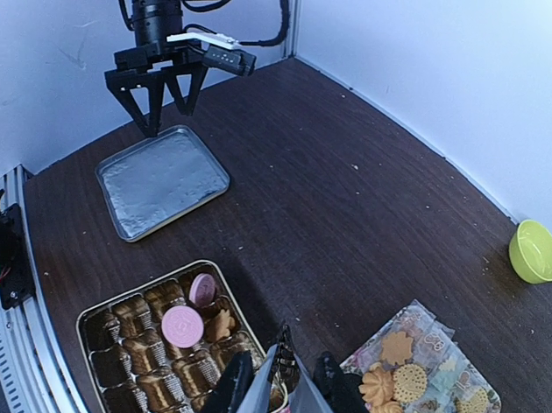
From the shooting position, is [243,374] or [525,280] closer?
[243,374]

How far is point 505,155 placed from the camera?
42.4 cm

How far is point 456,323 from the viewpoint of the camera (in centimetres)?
33.4

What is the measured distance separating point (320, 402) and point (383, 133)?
554 mm

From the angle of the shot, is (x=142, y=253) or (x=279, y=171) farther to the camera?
(x=279, y=171)

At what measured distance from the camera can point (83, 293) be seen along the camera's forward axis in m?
0.34

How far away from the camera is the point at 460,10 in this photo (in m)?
0.35

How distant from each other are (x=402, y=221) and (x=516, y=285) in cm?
23.5

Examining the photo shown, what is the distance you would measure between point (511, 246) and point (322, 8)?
2.077 feet

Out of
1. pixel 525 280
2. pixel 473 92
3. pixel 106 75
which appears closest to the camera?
pixel 106 75

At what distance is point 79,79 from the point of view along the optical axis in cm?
45.2

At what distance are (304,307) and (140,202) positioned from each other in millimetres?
284

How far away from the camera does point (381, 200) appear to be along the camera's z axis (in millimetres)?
448

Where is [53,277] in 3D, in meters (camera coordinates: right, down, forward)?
(-0.325, 0.105, 0.343)

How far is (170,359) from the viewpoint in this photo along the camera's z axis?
292 mm

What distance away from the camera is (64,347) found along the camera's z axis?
0.29 meters

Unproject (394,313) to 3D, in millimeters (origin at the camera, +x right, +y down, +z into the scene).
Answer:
(152, 138, 345)

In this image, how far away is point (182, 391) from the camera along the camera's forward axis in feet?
0.91

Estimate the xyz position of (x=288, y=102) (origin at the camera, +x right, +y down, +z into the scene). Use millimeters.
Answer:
(26, -212, 585)

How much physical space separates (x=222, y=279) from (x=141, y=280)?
5.15 inches

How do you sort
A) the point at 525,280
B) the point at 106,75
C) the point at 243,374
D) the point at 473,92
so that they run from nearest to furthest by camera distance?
the point at 243,374
the point at 106,75
the point at 525,280
the point at 473,92

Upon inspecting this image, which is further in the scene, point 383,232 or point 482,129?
point 482,129

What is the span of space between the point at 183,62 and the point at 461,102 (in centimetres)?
47.3
